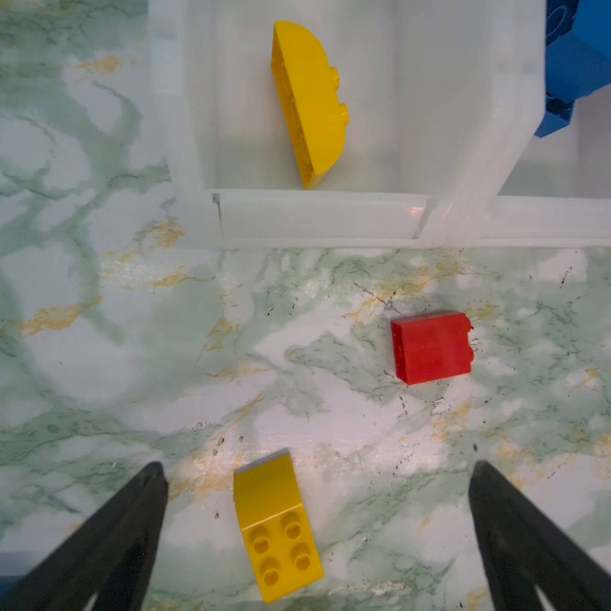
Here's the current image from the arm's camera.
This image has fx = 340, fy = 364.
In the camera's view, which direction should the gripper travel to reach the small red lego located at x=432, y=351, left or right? right
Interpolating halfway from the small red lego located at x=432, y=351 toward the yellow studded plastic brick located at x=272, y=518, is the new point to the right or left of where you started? left
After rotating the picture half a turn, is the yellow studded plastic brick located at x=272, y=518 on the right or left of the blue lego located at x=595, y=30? right
